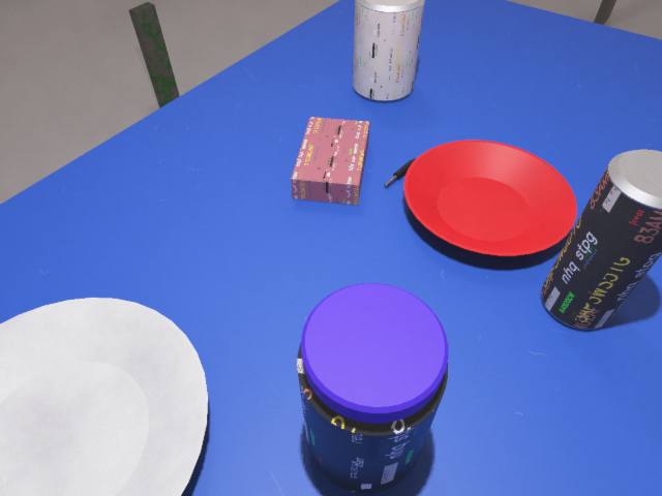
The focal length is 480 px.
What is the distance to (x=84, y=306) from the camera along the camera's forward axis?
35.9 centimetres

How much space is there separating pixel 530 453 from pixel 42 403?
0.325m

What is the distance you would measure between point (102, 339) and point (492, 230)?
331 mm

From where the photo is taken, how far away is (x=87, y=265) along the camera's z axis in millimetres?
414

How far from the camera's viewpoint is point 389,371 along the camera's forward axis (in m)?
0.215

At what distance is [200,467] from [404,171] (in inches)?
12.55

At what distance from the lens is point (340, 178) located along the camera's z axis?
444mm

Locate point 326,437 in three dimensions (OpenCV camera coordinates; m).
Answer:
(-0.002, 0.094, 0.241)

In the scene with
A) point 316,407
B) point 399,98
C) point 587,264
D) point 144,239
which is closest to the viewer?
point 316,407

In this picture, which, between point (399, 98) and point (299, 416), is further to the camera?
point (399, 98)

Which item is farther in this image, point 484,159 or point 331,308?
point 484,159

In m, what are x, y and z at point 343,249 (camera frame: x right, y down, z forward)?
(0.011, 0.001, 0.422)

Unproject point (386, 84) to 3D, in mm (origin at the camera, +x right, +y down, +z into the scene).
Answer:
(63, -186, 549)

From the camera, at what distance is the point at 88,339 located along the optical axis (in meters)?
0.355

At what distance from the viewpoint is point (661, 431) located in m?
0.317

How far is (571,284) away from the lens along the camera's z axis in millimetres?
342

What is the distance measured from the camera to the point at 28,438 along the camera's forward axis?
12.37 inches

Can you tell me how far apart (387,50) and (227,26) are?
236.2 cm

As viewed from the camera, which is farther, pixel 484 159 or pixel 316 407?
pixel 484 159

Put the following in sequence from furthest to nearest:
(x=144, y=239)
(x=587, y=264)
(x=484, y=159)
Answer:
(x=484, y=159) → (x=144, y=239) → (x=587, y=264)

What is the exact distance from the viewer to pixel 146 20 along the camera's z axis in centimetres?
171.7

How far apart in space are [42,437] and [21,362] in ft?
0.201

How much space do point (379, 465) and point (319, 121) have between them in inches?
13.93
